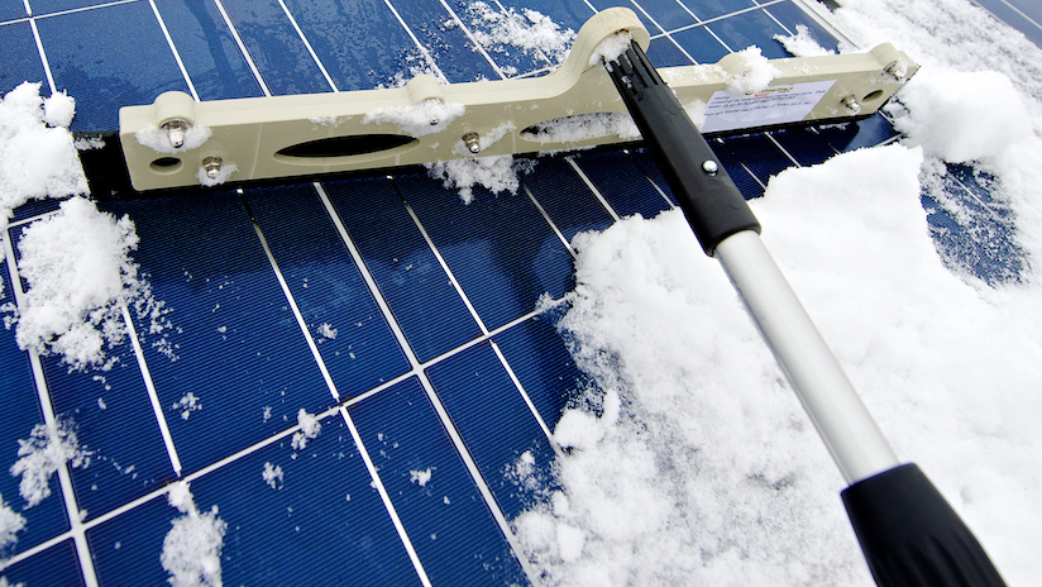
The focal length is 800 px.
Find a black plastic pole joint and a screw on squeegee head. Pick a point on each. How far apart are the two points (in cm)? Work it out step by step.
Black plastic pole joint: pixel (682, 152), depth ≈ 37.3 cm
Screw on squeegee head: pixel (463, 117), depth ≈ 43.5 cm
Difference across the image ≈ 11.2 cm
Depth difference = 43.5 - 37.3 = 6.2 cm
Distance = √(difference across the image² + depth difference²) = √(11.2² + 6.2²) = 12.8 cm
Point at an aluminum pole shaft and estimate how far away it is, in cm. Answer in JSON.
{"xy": [806, 358], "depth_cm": 31.4}
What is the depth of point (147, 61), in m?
0.47
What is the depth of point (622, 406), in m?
0.40
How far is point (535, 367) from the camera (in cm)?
40.6
